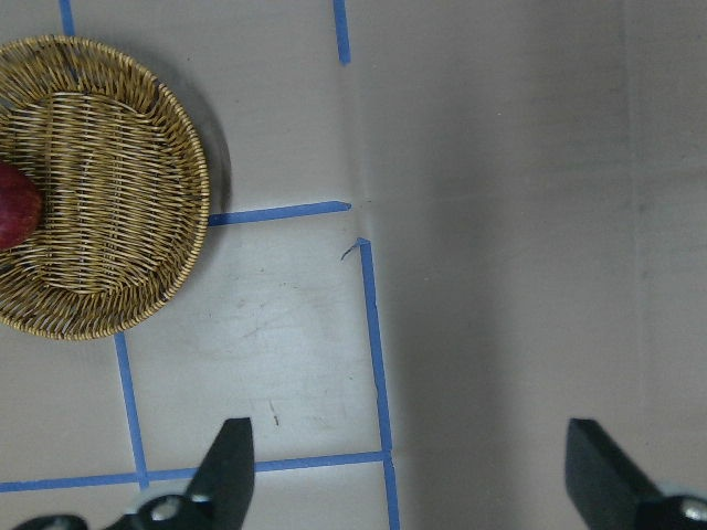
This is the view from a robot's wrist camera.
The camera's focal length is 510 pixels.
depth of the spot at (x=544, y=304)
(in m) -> around 0.458 m
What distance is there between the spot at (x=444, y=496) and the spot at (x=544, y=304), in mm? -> around 202 mm
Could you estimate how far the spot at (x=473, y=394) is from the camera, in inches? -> around 18.5 in
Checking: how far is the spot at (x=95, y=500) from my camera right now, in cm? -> around 49.2 cm
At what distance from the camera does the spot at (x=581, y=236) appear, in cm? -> around 45.0 cm
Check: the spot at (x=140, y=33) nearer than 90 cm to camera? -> yes
